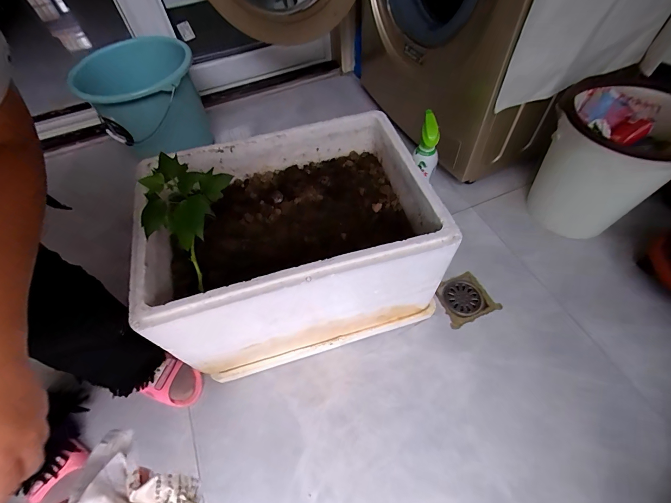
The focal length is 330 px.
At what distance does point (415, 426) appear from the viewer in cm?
61.7

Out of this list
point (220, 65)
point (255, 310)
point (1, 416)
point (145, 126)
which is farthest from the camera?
point (220, 65)

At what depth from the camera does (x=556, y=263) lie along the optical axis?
2.608ft

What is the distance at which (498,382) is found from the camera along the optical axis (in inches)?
25.73

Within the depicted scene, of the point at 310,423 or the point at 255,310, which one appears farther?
the point at 310,423

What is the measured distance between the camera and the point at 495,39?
619 millimetres

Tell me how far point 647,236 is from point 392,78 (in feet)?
2.691

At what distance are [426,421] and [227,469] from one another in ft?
1.221

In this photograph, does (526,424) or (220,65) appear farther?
(220,65)

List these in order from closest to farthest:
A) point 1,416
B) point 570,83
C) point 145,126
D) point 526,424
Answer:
point 1,416
point 526,424
point 570,83
point 145,126

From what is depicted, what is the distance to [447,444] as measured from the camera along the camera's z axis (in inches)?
23.53

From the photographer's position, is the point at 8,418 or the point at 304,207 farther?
the point at 304,207

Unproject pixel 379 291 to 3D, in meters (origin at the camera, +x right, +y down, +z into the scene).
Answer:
(0.076, 0.068, 0.562)

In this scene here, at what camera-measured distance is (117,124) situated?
0.887 metres

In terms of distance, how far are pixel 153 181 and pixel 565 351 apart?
820mm

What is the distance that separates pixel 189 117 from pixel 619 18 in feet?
3.566

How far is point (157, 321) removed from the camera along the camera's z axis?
43.0cm

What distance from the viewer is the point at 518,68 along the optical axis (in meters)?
0.658

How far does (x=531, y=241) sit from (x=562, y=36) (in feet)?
1.463

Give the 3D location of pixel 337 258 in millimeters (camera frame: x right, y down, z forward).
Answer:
(3, 10, 467)

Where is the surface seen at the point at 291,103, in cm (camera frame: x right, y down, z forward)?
(-18.4, -62.5, 138.2)

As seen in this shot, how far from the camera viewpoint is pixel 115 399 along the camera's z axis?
2.172 feet

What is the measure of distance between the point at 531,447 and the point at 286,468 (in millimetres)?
441
